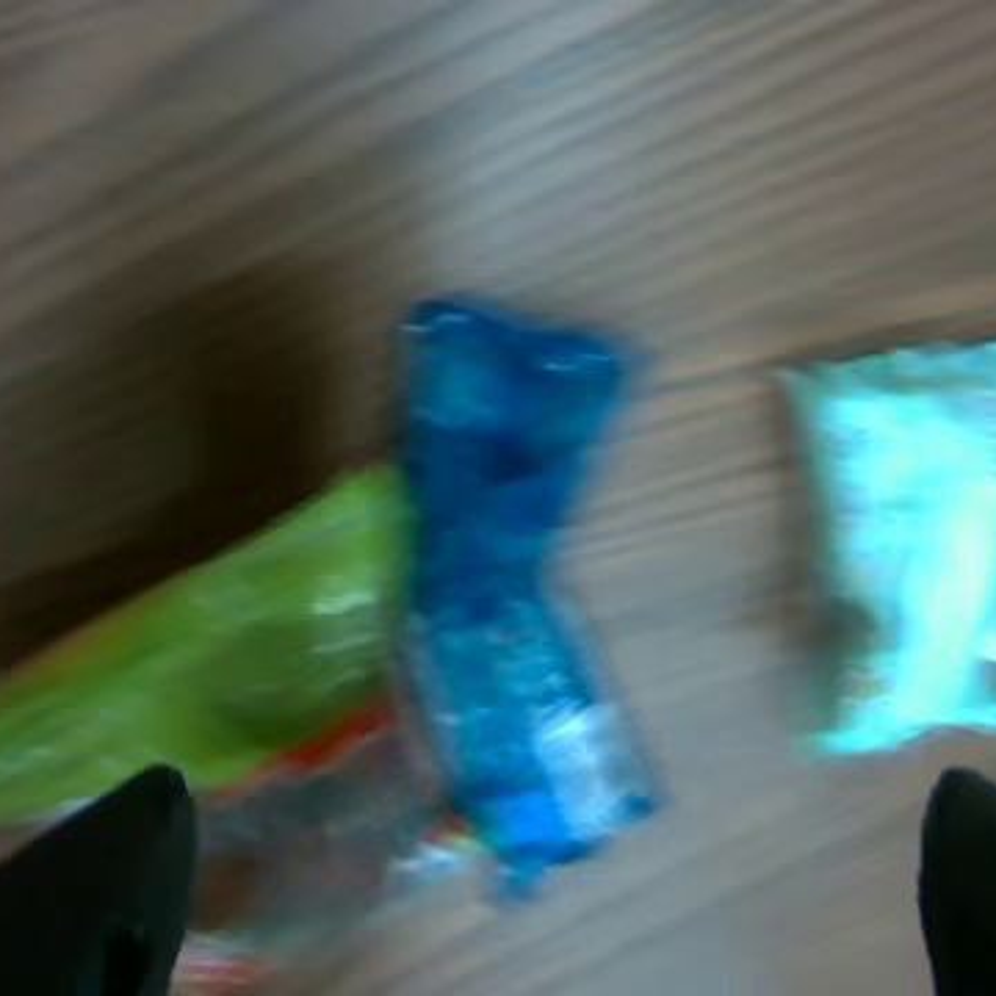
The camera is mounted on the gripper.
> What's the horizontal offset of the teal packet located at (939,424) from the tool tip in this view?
Looks like 10.7 cm to the right.
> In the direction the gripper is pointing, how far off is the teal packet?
Roughly 15.6 cm.
